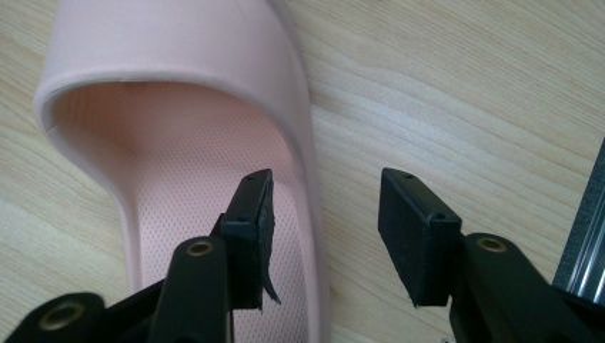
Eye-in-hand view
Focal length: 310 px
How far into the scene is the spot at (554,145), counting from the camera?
0.177m from the camera.

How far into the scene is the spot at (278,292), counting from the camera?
0.133m from the camera.

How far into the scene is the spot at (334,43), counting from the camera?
0.183m from the camera.

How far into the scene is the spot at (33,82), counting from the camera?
0.174m from the camera.

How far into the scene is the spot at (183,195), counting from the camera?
0.140m from the camera.

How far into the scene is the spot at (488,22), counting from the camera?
0.188m from the camera.

